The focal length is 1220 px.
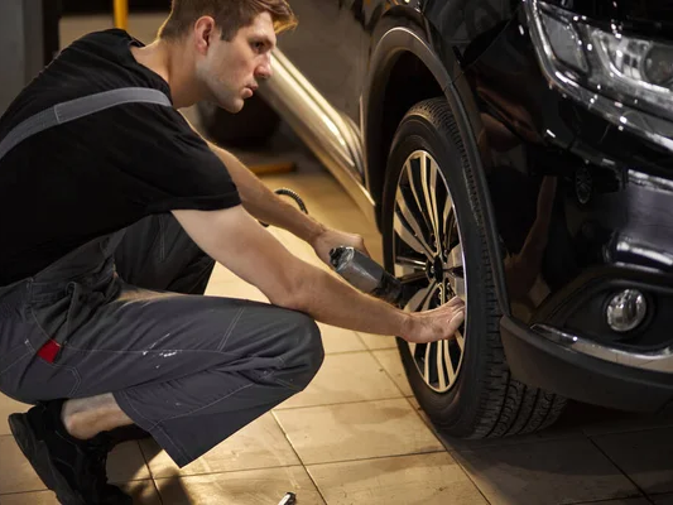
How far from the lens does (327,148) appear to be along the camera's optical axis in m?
3.42

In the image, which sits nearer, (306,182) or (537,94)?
(537,94)

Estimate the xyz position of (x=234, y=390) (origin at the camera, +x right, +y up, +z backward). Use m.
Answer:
(-0.20, -0.27, -2.41)

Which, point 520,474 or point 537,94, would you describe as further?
point 520,474

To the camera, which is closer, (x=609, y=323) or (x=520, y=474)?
(x=609, y=323)

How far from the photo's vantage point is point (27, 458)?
2.66 metres

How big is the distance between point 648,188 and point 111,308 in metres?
1.09

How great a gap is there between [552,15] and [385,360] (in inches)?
52.2

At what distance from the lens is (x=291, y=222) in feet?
9.13

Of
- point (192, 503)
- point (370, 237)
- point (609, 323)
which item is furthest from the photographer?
point (370, 237)

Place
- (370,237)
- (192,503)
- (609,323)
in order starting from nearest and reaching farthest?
(609,323)
(192,503)
(370,237)

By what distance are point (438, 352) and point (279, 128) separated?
264cm

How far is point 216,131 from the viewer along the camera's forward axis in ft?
16.3

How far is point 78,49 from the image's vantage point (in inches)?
95.2

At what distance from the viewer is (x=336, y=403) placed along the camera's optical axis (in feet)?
10.0

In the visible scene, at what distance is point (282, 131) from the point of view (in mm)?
5267

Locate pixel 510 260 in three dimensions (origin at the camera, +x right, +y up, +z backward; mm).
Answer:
(334, -16, -2343)

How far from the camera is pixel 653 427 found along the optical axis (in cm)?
293

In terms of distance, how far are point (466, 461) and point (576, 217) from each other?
2.69ft

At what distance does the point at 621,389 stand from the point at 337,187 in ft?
8.18

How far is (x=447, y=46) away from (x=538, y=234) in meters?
0.46

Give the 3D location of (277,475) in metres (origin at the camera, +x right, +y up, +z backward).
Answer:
(-0.13, -0.50, -2.72)

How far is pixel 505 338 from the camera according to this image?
240 cm
